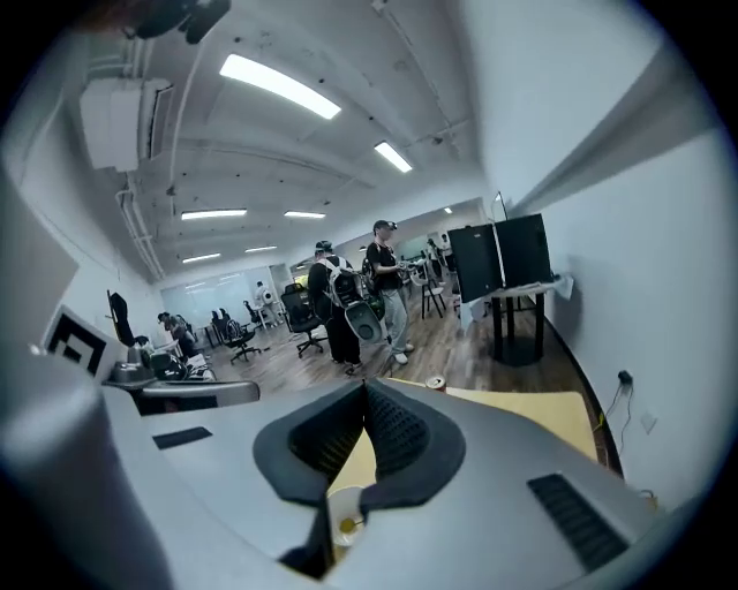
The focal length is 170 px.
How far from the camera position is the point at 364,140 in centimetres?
260.3

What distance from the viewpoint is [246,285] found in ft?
16.318

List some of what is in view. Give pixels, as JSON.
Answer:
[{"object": "cup", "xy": [345, 521]}]

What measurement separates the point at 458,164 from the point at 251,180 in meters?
4.661

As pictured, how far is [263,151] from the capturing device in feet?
7.073

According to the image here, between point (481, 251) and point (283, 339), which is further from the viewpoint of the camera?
point (283, 339)

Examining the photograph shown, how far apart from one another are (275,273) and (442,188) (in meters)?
5.423

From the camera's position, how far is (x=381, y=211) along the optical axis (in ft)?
15.522

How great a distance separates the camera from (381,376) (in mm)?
1720

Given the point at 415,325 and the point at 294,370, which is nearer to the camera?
the point at 294,370

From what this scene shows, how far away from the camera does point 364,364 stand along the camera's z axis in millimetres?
2018

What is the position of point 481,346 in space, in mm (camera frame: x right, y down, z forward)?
(1282, 626, 1692)

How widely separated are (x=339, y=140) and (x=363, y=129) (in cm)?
46.0

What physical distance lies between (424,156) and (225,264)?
6332 millimetres

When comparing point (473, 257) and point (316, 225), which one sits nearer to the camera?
point (473, 257)

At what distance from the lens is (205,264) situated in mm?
4301

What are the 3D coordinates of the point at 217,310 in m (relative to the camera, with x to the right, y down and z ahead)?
(-3.054, 0.413, 2.909)

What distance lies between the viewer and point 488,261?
3.423 ft
